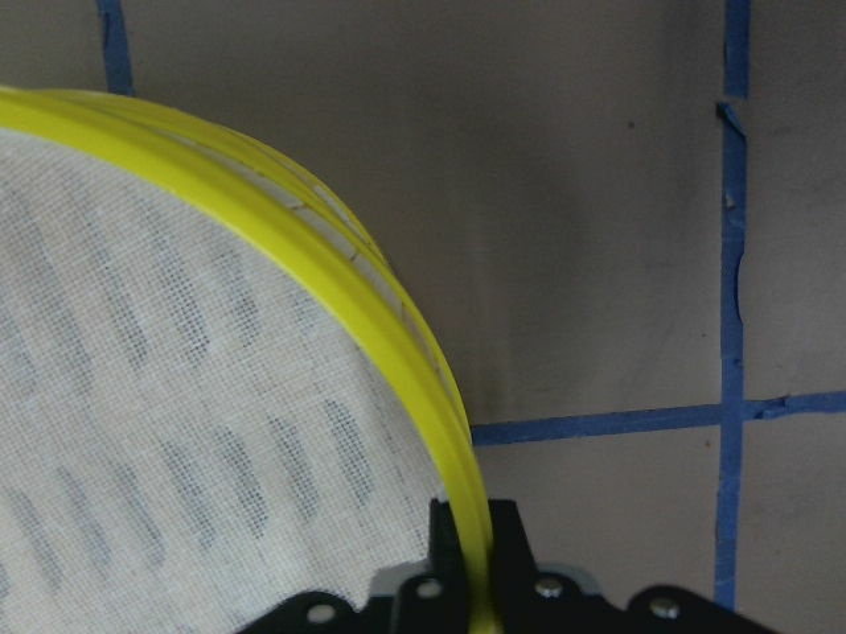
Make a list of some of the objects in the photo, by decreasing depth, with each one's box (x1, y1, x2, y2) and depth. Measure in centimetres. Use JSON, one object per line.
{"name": "blue tape", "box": [714, 416, 743, 609], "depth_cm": 27.1}
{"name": "blue tape", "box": [746, 391, 846, 420], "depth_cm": 26.9}
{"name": "blue tape", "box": [472, 405, 722, 446], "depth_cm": 26.7}
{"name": "blue tape", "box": [724, 0, 751, 98], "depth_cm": 23.8}
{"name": "blue tape", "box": [96, 0, 135, 96], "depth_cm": 23.1}

